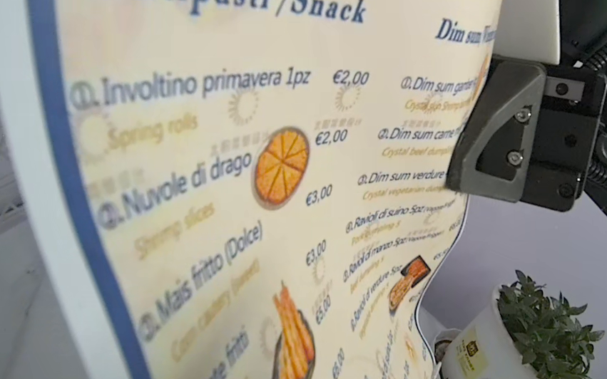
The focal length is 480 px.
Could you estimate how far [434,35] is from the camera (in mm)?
136

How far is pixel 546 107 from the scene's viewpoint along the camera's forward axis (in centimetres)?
23.7

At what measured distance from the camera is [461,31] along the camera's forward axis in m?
0.146

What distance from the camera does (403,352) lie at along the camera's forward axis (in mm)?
201

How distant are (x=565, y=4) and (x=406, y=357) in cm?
22.0

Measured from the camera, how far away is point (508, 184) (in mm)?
231

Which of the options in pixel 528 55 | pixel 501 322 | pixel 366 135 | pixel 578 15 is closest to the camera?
pixel 366 135

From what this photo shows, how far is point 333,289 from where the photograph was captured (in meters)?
0.144

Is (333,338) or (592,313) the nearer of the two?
(333,338)

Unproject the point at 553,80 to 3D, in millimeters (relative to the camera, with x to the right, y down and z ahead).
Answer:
(130, -53, 234)

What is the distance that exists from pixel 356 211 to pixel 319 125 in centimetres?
4.0

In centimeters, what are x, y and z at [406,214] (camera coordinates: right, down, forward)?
(3.9, 0.8, 17.7)

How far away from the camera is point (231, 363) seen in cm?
9.8

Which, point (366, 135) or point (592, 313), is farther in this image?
point (592, 313)

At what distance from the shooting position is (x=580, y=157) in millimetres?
235

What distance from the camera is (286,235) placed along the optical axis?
0.116 m

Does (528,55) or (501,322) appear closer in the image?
(528,55)

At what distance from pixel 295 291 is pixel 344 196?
0.030 meters

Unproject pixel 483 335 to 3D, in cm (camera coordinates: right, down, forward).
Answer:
(26.0, 19.3, 68.7)

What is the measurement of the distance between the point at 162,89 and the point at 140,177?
0.013 meters

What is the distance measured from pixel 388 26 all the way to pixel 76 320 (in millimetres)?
92

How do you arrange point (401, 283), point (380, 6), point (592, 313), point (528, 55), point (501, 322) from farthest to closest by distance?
1. point (592, 313)
2. point (501, 322)
3. point (528, 55)
4. point (401, 283)
5. point (380, 6)

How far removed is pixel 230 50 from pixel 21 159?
37 mm
